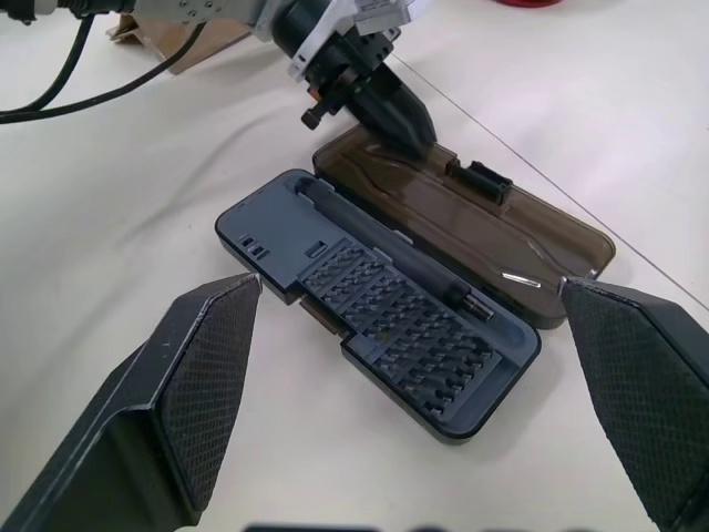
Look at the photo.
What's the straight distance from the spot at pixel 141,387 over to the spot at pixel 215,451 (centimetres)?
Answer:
Roughly 2.2 cm.
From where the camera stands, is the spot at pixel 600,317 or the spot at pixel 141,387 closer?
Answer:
Should be the spot at pixel 141,387.
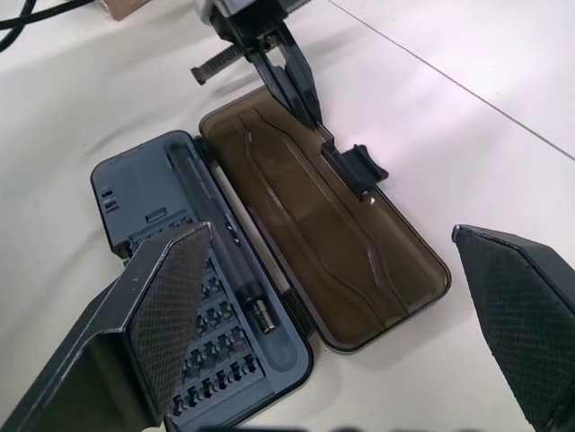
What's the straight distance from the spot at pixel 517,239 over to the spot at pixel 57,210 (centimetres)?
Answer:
Roughly 29.2 cm.
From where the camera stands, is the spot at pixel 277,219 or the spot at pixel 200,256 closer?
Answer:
Should be the spot at pixel 200,256.
